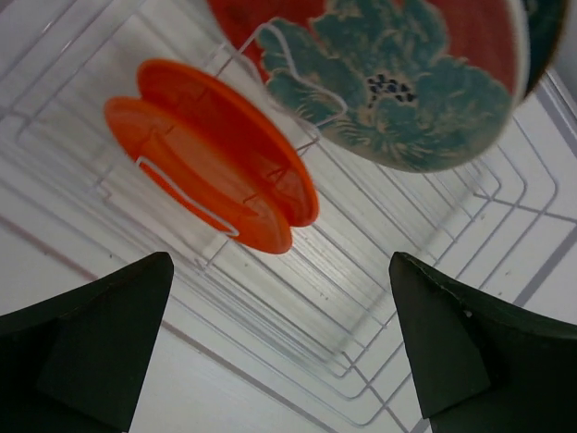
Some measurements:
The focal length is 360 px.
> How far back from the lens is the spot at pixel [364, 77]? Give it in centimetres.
Looks like 24.2 centimetres.
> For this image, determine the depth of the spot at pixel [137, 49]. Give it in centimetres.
Somewhere near 29.1 centimetres.
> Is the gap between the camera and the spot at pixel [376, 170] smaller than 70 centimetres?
Yes
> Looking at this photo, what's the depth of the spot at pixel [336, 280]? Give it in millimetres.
Around 375 millimetres.
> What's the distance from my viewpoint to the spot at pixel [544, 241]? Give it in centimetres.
I'd say 44.0 centimetres.
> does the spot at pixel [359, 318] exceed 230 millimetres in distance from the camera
Yes
